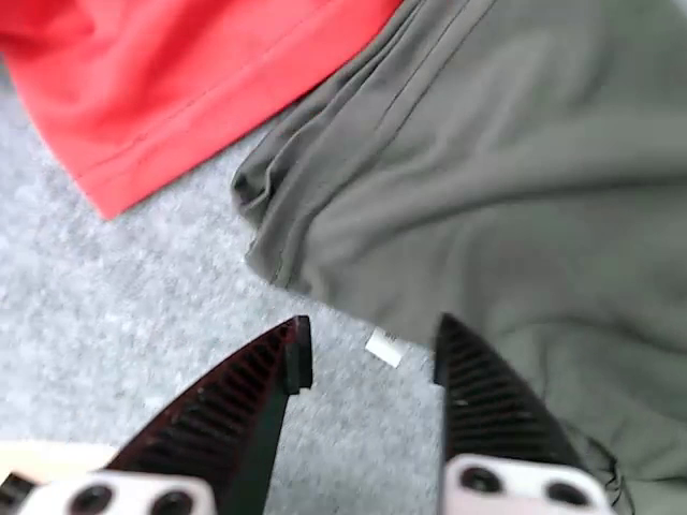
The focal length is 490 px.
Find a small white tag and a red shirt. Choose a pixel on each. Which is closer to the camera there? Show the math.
Small white tag: at (382, 347), depth ≈ 21.0 cm
Red shirt: at (183, 75), depth ≈ 15.2 cm
Comparison: 15.2 < 21.0
Answer: red shirt
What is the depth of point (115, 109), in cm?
15.2
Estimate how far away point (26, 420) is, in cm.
21.8
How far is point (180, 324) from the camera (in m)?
0.20
